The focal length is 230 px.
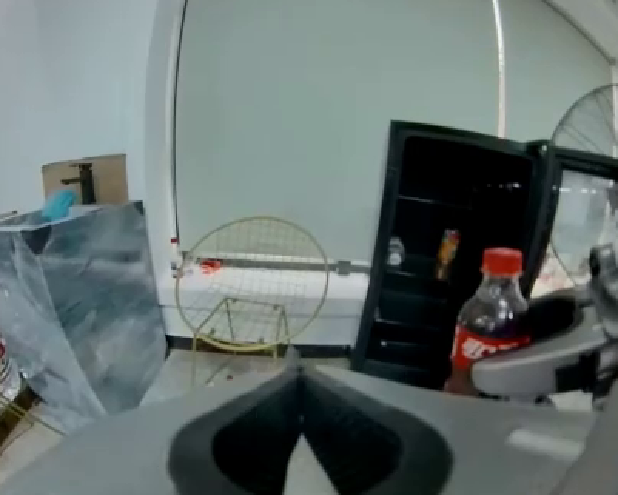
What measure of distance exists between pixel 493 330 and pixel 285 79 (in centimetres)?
118.4

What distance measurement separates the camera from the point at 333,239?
47.21 inches

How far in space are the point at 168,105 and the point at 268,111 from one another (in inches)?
19.46

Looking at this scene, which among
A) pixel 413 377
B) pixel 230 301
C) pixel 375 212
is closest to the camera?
pixel 413 377

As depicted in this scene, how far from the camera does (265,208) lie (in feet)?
3.692

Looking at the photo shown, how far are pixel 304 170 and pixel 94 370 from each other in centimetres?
116.9

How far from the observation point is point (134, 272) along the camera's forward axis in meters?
0.796

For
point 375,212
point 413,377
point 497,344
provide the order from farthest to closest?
point 375,212 → point 413,377 → point 497,344

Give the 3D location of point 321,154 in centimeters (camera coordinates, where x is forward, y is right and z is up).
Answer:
(106.2, 6.1, 44.1)

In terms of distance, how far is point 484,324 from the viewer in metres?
0.148

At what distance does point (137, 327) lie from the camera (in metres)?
0.803

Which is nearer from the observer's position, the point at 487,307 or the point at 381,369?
the point at 487,307

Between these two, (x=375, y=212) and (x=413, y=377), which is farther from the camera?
(x=375, y=212)

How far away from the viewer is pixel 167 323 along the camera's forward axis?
1049 millimetres

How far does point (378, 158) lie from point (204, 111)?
87.2 cm

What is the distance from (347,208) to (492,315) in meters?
1.037

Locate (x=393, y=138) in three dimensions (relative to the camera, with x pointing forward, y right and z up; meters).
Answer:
(0.481, 0.192, 0.246)

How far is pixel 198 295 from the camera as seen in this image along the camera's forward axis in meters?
1.011

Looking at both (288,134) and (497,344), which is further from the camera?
(288,134)

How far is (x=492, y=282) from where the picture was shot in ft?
0.502

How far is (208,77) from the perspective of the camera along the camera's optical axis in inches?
35.62

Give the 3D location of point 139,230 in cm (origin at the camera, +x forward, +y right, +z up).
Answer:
(81.7, -69.7, 7.3)

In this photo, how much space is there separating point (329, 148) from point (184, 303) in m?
1.021
